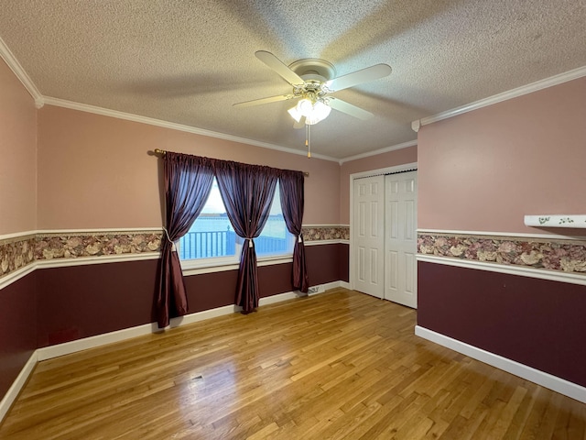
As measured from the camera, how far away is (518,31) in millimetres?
1454

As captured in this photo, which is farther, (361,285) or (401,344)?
(361,285)

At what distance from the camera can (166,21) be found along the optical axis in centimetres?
142

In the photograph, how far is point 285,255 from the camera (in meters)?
3.95

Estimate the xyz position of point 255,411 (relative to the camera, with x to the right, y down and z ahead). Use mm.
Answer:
(-254, 1307, 1728)

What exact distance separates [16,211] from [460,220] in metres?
3.78

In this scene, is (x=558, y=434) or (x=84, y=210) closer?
(x=558, y=434)

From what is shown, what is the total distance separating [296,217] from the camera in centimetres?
399

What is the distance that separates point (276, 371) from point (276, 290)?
5.59ft

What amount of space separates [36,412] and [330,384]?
2052 mm

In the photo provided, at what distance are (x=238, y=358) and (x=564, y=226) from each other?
2.81 meters

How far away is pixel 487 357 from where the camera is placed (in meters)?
2.30

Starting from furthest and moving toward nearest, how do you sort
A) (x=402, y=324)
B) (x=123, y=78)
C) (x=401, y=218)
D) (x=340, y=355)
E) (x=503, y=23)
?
(x=401, y=218) > (x=402, y=324) > (x=340, y=355) > (x=123, y=78) > (x=503, y=23)

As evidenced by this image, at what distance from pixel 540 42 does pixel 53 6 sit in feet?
9.07

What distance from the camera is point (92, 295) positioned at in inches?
99.3

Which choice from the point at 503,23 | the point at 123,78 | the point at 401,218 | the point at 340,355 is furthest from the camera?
the point at 401,218

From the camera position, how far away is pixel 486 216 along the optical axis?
7.61 feet

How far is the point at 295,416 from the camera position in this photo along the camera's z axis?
1.68m

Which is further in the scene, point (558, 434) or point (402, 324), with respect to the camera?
point (402, 324)

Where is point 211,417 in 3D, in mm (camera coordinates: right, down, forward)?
(-543, 1307, 1672)

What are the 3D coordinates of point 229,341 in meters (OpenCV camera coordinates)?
(-0.67, 1.28, 2.67)

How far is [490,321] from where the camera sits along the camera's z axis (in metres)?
2.30

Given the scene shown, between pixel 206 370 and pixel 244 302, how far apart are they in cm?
122
